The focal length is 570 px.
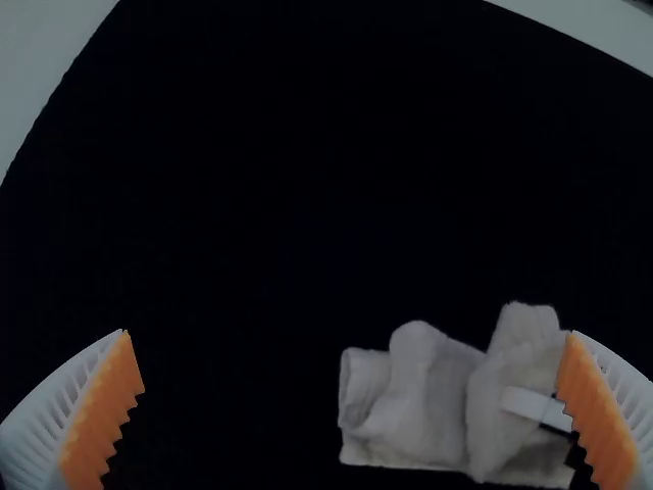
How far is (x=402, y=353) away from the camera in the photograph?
36.2cm

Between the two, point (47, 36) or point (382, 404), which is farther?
point (47, 36)

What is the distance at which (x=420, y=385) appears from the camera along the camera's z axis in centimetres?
34.9

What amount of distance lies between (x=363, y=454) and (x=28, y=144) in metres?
0.376

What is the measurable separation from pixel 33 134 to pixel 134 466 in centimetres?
29.8

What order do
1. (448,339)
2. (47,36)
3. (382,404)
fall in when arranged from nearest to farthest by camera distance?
(382,404) < (448,339) < (47,36)

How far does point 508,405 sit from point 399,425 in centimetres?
7.3

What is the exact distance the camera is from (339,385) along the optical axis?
37.7cm

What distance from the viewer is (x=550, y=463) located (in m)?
0.353

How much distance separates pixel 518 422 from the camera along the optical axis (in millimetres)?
343

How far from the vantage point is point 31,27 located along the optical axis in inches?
18.57

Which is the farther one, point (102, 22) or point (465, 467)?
point (102, 22)

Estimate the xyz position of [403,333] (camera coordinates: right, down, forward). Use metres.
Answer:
(0.031, 0.052, 0.372)

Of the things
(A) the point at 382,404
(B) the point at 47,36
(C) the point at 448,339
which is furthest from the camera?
(B) the point at 47,36

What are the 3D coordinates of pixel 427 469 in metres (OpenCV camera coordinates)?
(0.048, 0.146, 0.356)

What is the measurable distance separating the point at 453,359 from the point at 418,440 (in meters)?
0.066

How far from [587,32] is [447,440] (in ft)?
2.175

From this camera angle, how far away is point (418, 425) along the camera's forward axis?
337 millimetres

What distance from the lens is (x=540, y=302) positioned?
453 millimetres

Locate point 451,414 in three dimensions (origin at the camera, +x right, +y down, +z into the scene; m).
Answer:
(0.063, 0.106, 0.356)

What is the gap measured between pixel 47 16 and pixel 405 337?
1.685ft

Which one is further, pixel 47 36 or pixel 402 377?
pixel 47 36

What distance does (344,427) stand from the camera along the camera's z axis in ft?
1.173
